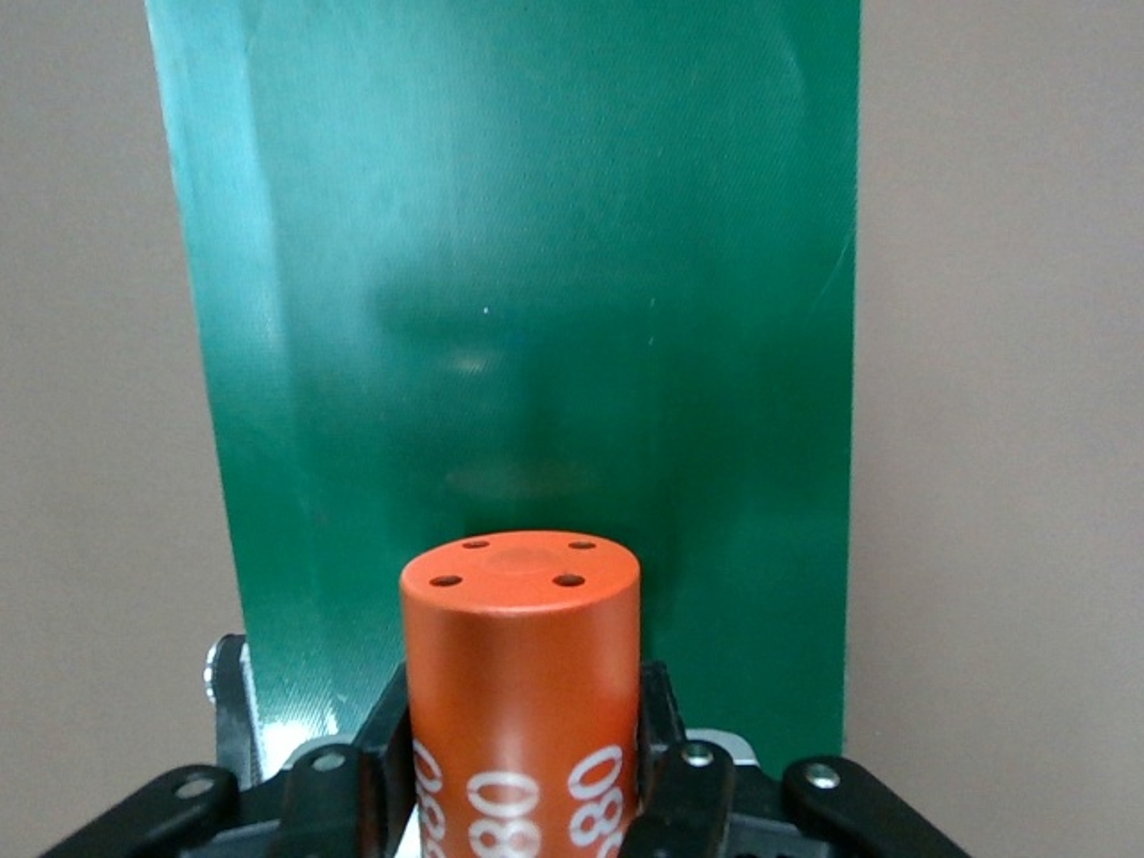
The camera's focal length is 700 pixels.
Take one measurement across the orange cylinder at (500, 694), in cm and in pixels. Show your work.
Physical span ≈ 4.3 cm
Edges: (408, 694), (640, 694)
Span in pixels = 640 − 408 = 232 px
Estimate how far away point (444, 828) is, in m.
0.122
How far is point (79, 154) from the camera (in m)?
0.212
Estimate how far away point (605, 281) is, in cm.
15.4
